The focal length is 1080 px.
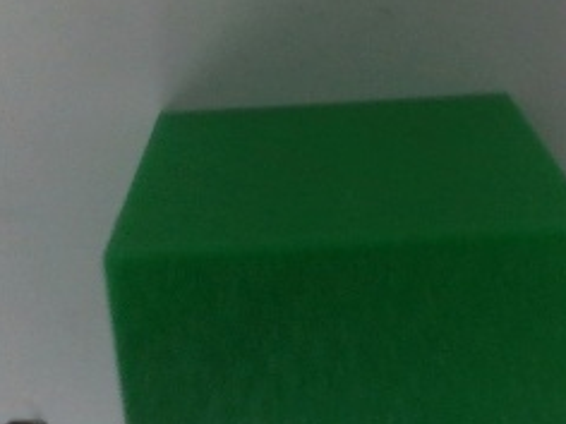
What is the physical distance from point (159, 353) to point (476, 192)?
0.120 ft

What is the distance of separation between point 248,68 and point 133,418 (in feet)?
0.181

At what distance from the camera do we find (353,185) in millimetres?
115

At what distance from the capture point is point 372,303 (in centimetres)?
10.3

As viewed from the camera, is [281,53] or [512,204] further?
[281,53]

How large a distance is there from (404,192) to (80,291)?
60mm

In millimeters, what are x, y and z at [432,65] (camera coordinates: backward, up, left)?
(-144, 20, -20)

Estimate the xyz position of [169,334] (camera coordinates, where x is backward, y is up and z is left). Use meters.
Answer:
(-0.104, -0.012, 0.011)

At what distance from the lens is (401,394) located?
4.17 inches

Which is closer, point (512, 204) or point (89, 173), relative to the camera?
point (512, 204)

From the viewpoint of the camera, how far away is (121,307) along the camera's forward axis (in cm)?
10.3

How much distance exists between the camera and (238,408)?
106 millimetres

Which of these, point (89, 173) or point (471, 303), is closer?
point (471, 303)

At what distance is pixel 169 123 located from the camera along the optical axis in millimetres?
143

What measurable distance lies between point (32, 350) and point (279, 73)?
54 millimetres

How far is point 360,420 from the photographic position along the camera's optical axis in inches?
4.20

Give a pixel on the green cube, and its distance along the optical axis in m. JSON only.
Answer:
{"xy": [353, 360], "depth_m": 0.105}

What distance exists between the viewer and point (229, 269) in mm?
102
